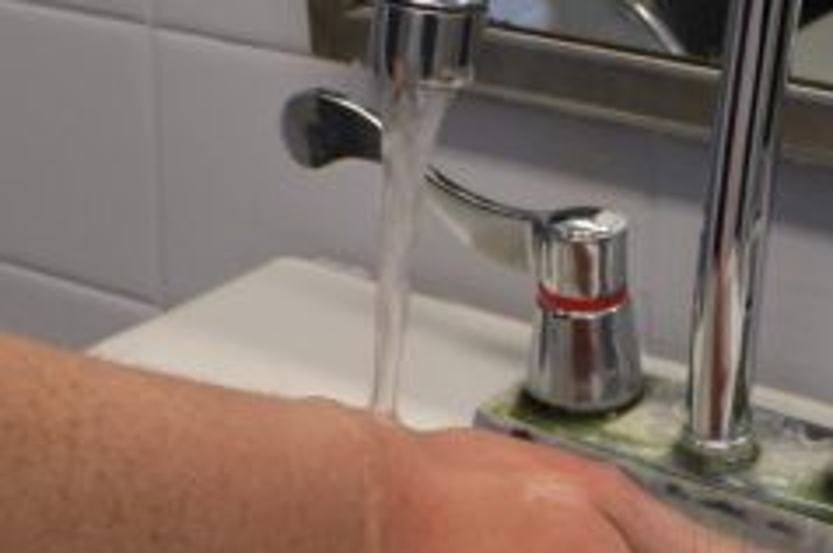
Along its longest axis, how long is the faucet handle at [519, 243]?
Answer: 133 millimetres
How far is the faucet base plate at [761, 491] from me, looking through this camera?
Answer: 870 millimetres
